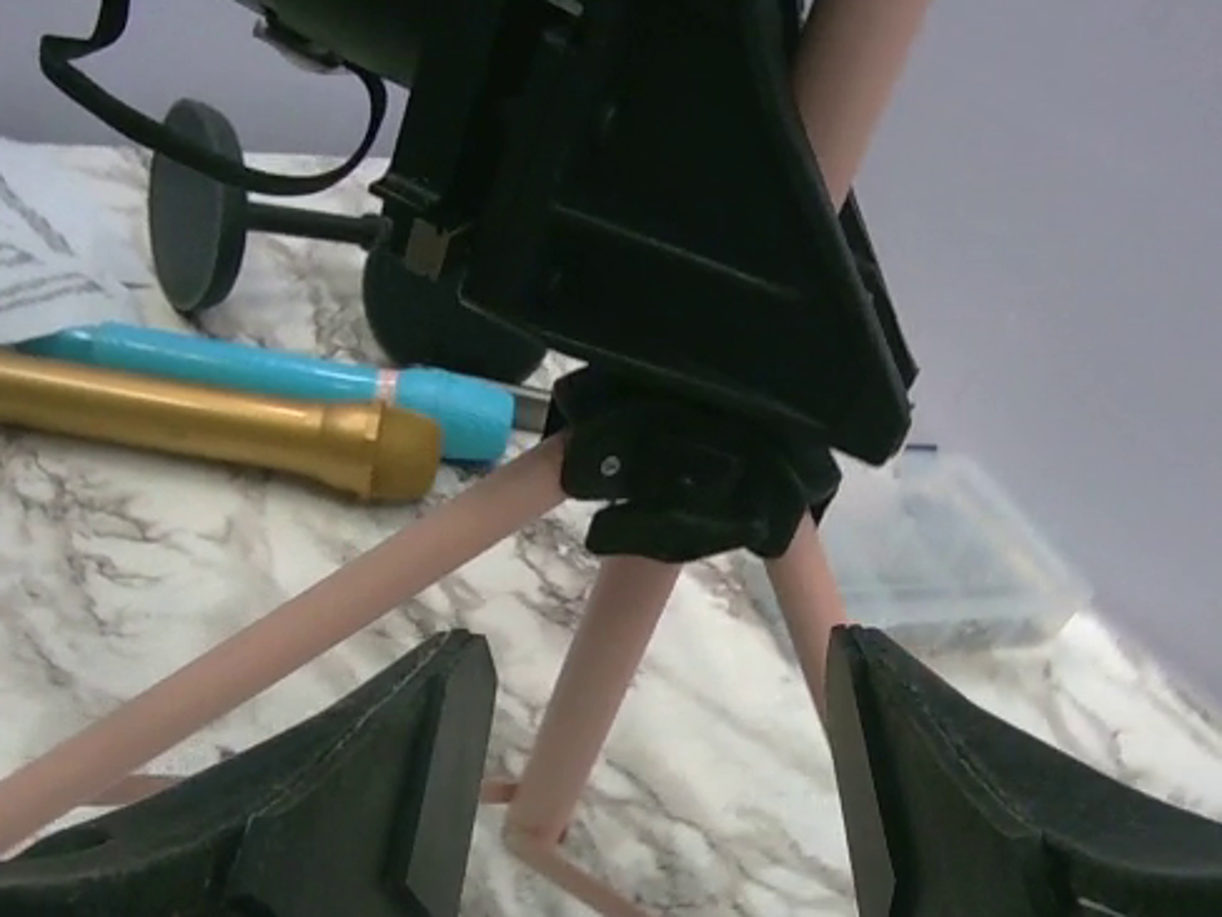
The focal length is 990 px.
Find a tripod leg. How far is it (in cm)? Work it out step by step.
Pixel: (522, 492)
Edge pixels: (216, 644), (250, 698)
Span in pixels = sqrt((250 - 216)^2 + (698 - 644)^2) = 64 px
Actual span: about 1.3 cm
Depth = focal length * actual span / span in pixels = 990 * 1.3 / 64 = 20.1 cm
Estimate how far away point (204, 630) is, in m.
0.392
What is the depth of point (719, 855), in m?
0.392
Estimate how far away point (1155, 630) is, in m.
0.622
